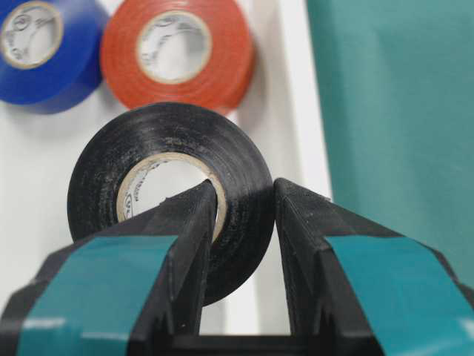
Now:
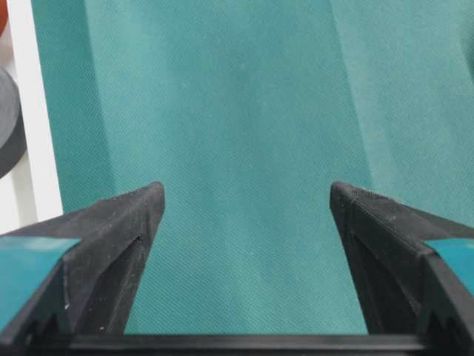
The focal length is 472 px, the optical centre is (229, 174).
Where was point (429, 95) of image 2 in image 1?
out of view
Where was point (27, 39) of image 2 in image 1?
[313, 115]
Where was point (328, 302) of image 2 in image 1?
out of view
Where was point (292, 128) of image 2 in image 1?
out of view
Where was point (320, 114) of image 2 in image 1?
out of view
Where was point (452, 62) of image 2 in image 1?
out of view
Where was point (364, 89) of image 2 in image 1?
out of view
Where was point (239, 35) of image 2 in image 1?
out of view
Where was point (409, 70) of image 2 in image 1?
out of view
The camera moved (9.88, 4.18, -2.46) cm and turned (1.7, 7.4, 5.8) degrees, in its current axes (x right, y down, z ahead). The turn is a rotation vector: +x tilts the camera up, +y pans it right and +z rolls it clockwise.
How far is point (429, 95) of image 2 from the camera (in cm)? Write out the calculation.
Same point in image 1: out of view, so can't triangulate
Depth by eye: about 23.6 cm
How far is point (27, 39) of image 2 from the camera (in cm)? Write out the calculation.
Same point in image 1: (313, 115)
Lens distortion: small
Without the rotation = (313, 115) rotated by (-1.7, -7.4, -5.8) degrees = (246, 125)
Disparity in x = 246 - 27 = 219 px
Pixels from centre = 246 - 229 = 17 px
Depth = (focal length * move right - pixels from centre * move ahead) / disparity = (472 * 9.88 - 17 * (-2.46)) / 219 = (4663.36 - (-41.82)) / 219 = 4705.18 / 219 = 21.5 cm
